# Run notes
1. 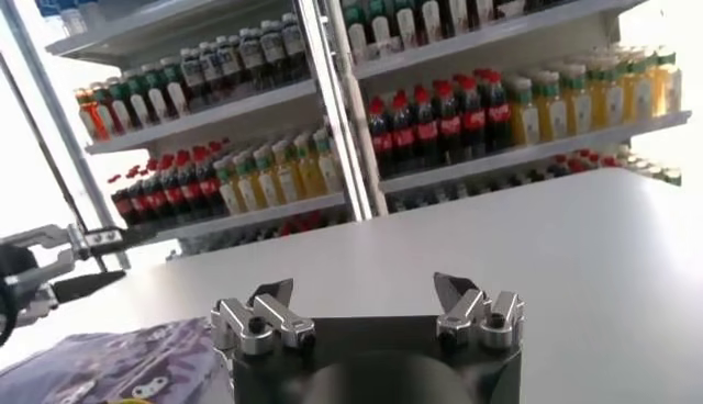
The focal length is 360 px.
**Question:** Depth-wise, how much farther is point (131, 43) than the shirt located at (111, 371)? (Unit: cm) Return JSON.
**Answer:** {"answer_cm": 94.2}

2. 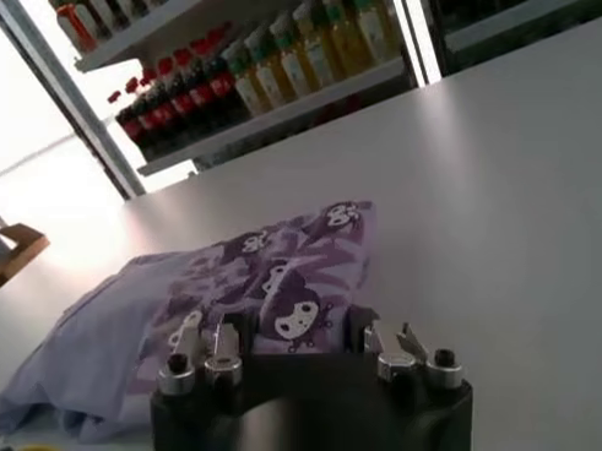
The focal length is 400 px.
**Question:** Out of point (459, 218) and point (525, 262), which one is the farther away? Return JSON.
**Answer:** {"answer": "point (459, 218)"}

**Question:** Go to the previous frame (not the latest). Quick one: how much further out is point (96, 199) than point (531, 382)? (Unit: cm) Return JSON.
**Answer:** {"answer_cm": 175.8}

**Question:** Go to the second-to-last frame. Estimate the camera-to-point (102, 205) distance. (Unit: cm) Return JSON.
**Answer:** {"answer_cm": 202.5}

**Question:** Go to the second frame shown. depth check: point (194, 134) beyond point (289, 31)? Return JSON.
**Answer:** {"answer": true}

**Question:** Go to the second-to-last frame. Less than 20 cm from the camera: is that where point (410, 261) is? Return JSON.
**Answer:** {"answer": false}

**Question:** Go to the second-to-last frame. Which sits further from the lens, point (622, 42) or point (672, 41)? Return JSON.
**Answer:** {"answer": "point (622, 42)"}

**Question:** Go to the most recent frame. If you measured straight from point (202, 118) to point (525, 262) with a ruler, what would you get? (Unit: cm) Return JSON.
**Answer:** {"answer_cm": 111.8}

